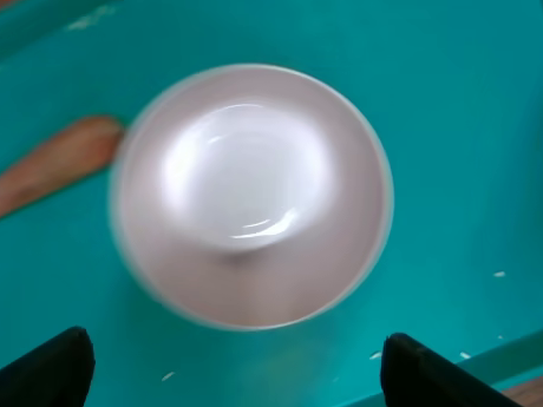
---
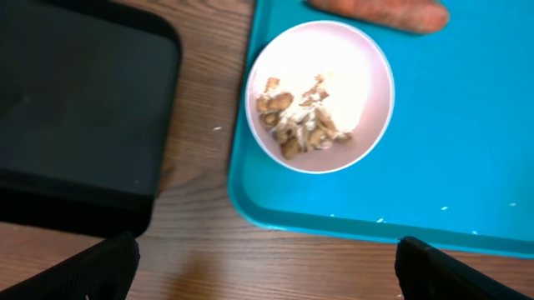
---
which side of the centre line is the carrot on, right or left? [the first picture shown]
Left.

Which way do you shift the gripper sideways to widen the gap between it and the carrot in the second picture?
Left.

